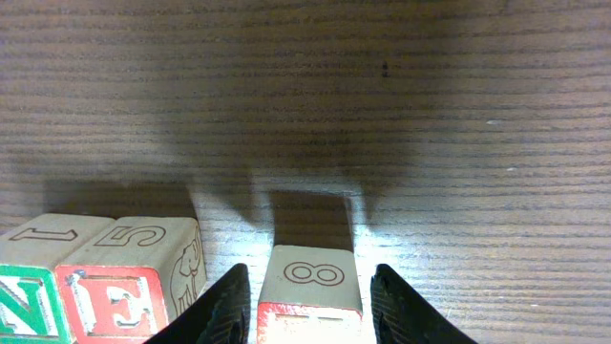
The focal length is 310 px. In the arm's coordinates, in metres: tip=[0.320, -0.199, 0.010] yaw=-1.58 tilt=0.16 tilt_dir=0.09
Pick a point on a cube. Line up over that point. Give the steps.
Cube: pixel (310, 306)
Going straight down, the gripper lands at: (304, 281)
Gap right in the picture ≈ 0.002 m
Gap up in the picture ≈ -0.002 m
Picture right, in the arm's axes = (cos(yaw), sin(yaw)) = (cos(-1.58), sin(-1.58)) = (-0.009, -1.000)
Picture up, in the arm's axes = (-sin(yaw), cos(yaw)) = (1.000, -0.009)
Move = gap right × picture right + gap up × picture up = 0.002 × (-0.009, -1.000) + (-0.002) × (1.000, -0.009) = (-0.002, -0.002) m
Goal = tip + move = (0.320, -0.199) + (-0.002, -0.002) = (0.318, -0.201) m
Distance to move = √((-0.002)² + (-0.002)²) = 0.003 m
Already lined up (within 0.02 m)? 0.003 < 0.02, so yes
